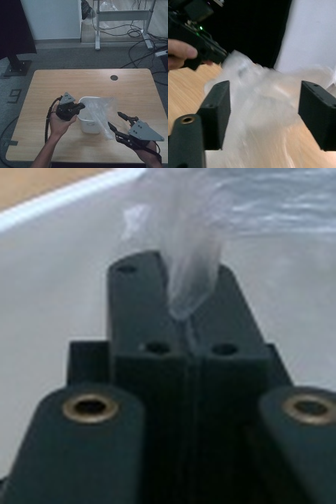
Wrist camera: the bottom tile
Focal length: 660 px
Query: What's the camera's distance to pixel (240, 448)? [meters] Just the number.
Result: 0.09
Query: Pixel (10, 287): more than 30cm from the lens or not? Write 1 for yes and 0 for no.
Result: 0
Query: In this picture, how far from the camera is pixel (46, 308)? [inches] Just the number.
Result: 7
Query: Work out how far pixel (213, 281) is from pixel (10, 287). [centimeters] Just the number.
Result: 7
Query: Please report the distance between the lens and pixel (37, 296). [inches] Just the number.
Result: 7
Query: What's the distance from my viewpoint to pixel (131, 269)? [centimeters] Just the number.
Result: 11
